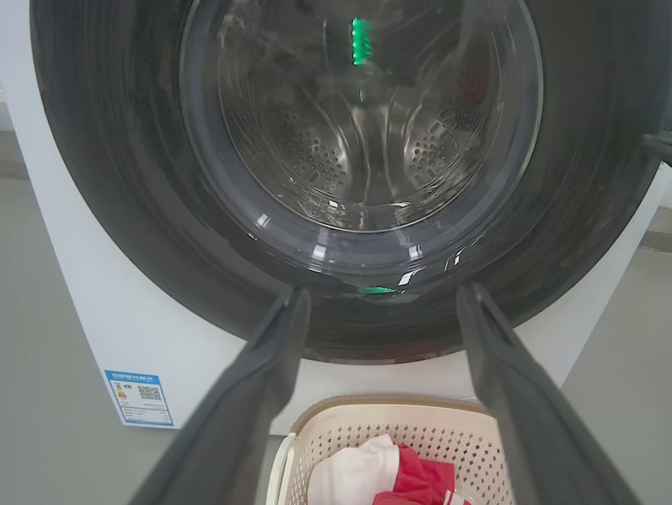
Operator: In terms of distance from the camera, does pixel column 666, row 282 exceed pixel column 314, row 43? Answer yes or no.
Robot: yes
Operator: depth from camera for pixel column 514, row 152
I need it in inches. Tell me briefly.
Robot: Looks like 12.4 in.
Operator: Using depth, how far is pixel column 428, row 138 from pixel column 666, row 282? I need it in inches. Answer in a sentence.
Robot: I get 43.3 in.
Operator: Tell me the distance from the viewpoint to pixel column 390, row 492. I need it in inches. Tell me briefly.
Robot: Close to 16.5 in.
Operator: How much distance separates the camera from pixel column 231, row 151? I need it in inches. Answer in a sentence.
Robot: I'd estimate 14.7 in.
